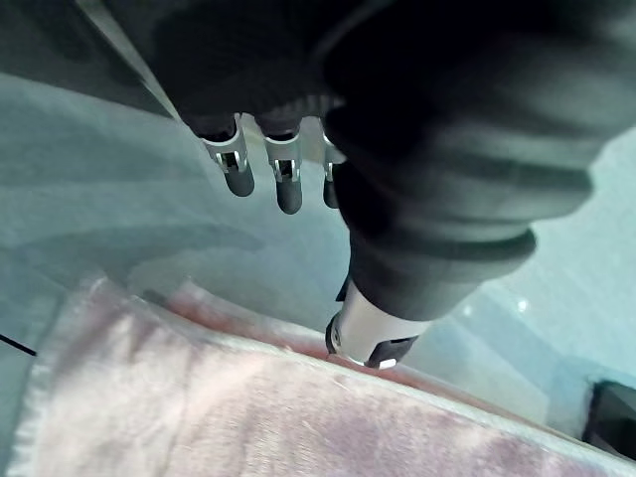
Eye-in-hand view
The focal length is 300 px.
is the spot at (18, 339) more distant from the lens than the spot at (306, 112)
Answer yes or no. yes
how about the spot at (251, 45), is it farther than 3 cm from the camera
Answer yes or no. yes
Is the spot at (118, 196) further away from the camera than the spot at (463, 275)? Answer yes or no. yes
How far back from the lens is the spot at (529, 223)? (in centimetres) 6.6
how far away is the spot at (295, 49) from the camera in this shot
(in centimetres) 6.7
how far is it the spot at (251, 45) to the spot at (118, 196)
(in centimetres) 25.1
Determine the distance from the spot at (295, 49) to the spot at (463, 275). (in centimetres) 6.5
